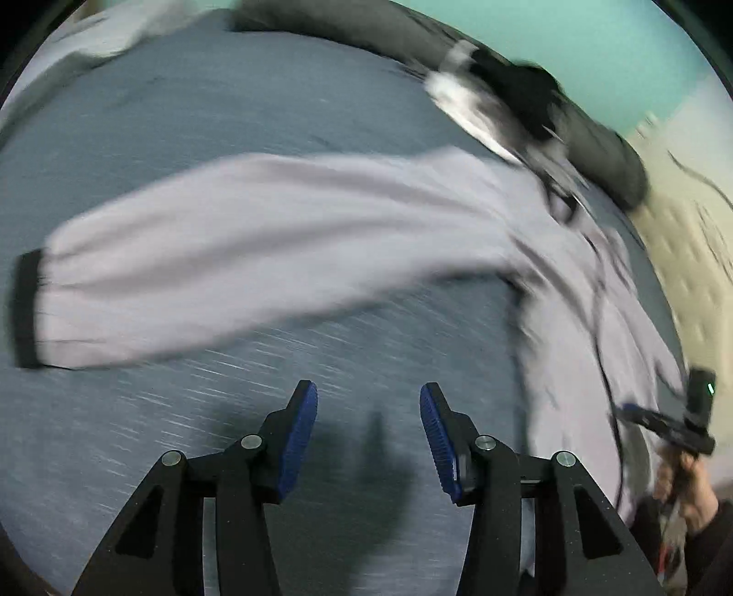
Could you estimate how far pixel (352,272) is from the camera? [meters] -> roughly 0.196 m
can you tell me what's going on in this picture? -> a pale long-sleeved garment is spread out with one sleeve stretched to the left, an open black gripper with blue pads is in front, and a hand holding a dark device is at the right edge.
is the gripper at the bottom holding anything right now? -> no, nothing between its jaws
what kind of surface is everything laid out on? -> a bed with a blue-grey sheet
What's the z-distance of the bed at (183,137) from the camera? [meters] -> roughly 0.220 m
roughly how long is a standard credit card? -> it's about 8.6 centimeters long.
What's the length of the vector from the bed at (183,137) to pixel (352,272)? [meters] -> roughly 0.259 m
